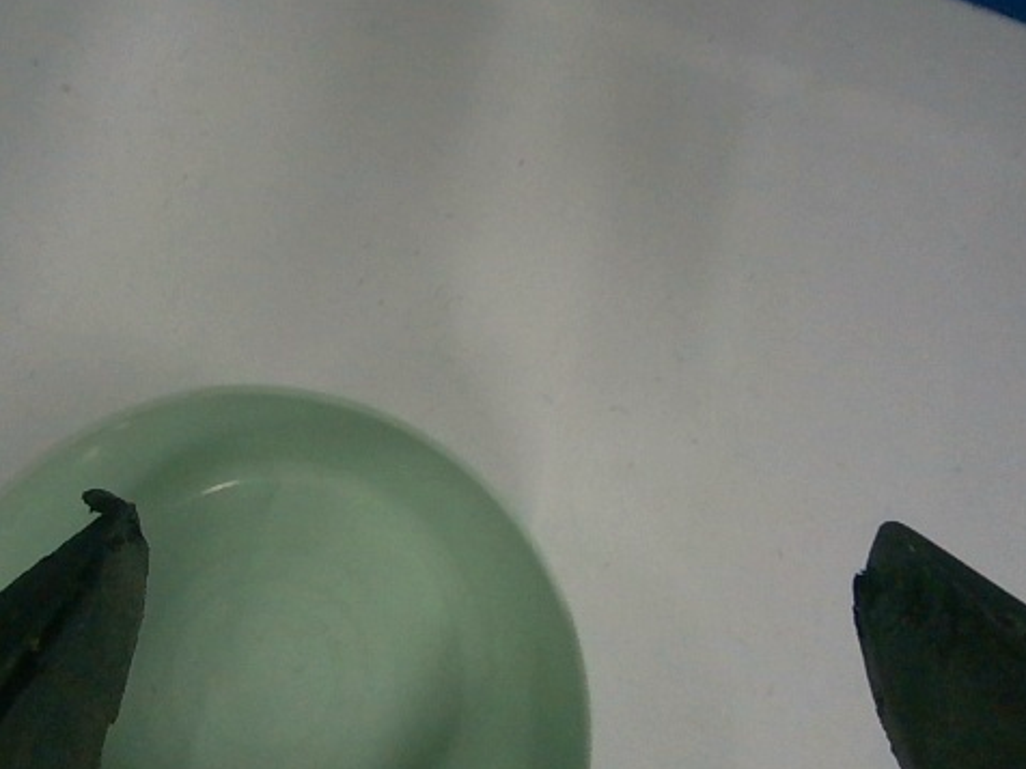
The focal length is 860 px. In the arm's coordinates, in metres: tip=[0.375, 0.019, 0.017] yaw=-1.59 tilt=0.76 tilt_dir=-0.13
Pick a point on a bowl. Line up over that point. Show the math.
Bowl: at (348, 649)
Where the gripper would land: (425, 537)
Offset right in the image ~ -0.017 m
Offset up in the image ~ -0.024 m
Image right, in the arm's axes = (cos(yaw), sin(yaw)) = (cos(-1.59), sin(-1.59)) = (-0.019, -1.000)
Image up, in the arm's axes = (-sin(yaw), cos(yaw)) = (1.000, -0.019)
Move = offset right * image right + offset up * image up = -0.017 * (-0.019, -1.000) + (-0.024) * (1.000, -0.019) = (-0.024, 0.017) m
New position = tip + move = (0.375, 0.019) + (-0.024, 0.017) = (0.351, 0.036) m
Distance to move = sqrt((-0.024)**2 + 0.017**2) = 0.029 m
Lined up to begin with (within 0.02 m)? 0.029 >= 0.02, so no
